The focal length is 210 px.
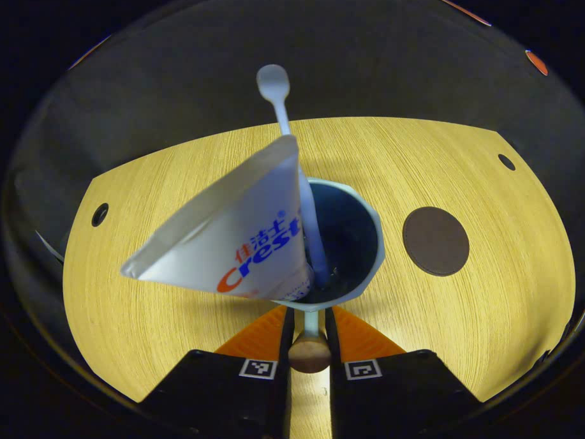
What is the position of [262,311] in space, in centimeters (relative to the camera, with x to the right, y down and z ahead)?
(-4.0, 13.2, 23.4)

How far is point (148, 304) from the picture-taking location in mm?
242

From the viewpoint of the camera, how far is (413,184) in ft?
1.005

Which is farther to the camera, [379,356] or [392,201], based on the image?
[392,201]

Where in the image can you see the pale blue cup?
(342, 242)

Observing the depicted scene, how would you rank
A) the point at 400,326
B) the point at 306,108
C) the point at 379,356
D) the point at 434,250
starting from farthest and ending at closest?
1. the point at 306,108
2. the point at 434,250
3. the point at 400,326
4. the point at 379,356

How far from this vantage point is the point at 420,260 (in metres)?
0.242

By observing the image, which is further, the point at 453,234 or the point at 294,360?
the point at 453,234

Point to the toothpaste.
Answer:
(231, 242)

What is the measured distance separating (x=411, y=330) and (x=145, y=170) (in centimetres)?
62.6

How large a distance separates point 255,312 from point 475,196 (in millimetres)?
455

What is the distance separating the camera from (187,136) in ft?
1.255

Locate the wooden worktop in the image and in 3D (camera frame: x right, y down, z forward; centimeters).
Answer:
(152,318), at (-22.7, 17.6, 23.0)

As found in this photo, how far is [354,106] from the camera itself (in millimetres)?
340

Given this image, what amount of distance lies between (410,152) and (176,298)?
513mm

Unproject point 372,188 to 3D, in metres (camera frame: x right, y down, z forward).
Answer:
(0.130, -0.057, 0.308)

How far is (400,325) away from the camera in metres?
0.202

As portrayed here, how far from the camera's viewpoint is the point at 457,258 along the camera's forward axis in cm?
23.2

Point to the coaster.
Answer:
[436, 242]

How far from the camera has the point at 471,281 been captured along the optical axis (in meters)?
0.210

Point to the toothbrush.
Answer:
(310, 221)

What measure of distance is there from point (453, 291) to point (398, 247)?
0.403ft
